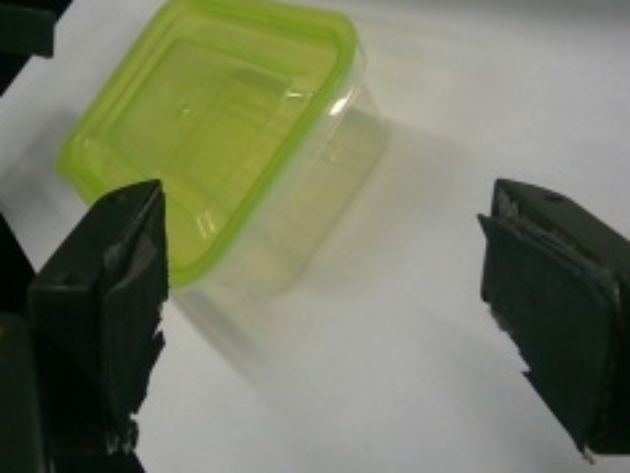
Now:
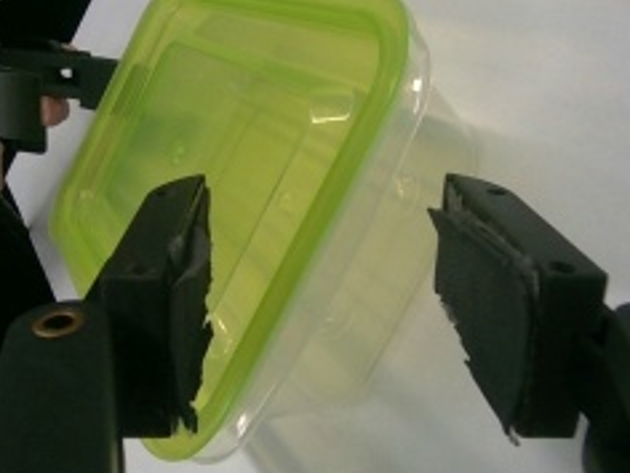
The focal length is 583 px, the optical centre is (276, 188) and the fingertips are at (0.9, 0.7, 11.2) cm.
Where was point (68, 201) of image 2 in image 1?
[74, 146]
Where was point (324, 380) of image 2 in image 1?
[265, 278]
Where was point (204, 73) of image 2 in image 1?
[200, 63]
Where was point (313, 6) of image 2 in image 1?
[295, 21]
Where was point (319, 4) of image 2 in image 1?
[300, 20]
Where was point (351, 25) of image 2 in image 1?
[318, 39]
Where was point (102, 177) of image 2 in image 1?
[106, 130]
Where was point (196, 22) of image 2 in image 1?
[198, 25]
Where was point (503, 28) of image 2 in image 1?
[411, 58]
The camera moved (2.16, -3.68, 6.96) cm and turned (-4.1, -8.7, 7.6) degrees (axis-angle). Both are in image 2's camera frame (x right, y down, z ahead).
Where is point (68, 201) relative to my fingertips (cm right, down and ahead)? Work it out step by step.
Same point in image 1: (74, 146)
Lens distortion: small
With the camera's turn undone = (74, 146) rotated by (4.1, 8.7, -7.6) degrees = (161, 127)
Disparity in x = 161 - 68 = 93 px
Pixels from centre = 161 - 276 = -115 px
Depth = (focal length * move right - pixels from centre * move ahead) / disparity = (583 * 2.16 - (-115) * 6.96) / 93 = (1259.28 - (-800.4)) / 93 = 2059.68 / 93 = 22.1 cm
Right of the camera = (x - centre x) * depth / focal length = (68 - 276) * 22.1 / 583 = -7.9 cm
Down from the camera = (y - centre y) * depth / focal length = (201 - 188) * 22.1 / 583 = 0.5 cm
Offset = (right, down, depth) - fingertips = (-7.9, 0.5, 22.1) - (0.9, 0.7, 11.2) = (-8.8, -0.2, 10.9) cm
Between the fingers? no
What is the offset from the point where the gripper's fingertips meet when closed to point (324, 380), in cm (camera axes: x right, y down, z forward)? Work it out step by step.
Same point in image 1: (265, 278)
Lens distortion: small
With the camera's turn undone = (265, 278) rotated by (4.1, 8.7, -7.6) degrees = (363, 231)
Disparity in y = 231 - 380 = -149 px
Pixels from centre = 231 - 188 = 43 px
Depth = (focal length * move down - pixels from centre * move ahead) / disparity = (583 * (-3.68) - 43 * 6.96) / (-149) = (-2145.44 - 299.28) / (-149) = -2444.72 / (-149) = 16.4 cm
Right of the camera = (x - centre x) * depth / focal length = (324 - 276) * 16.4 / 583 = 1.4 cm
Down from the camera = (y - centre y) * depth / focal length = (380 - 188) * 16.4 / 583 = 5.4 cm
Offset = (right, down, depth) - fingertips = (1.4, 5.4, 16.4) - (0.9, 0.7, 11.2) = (0.5, 4.7, 5.2) cm
Between the fingers? no
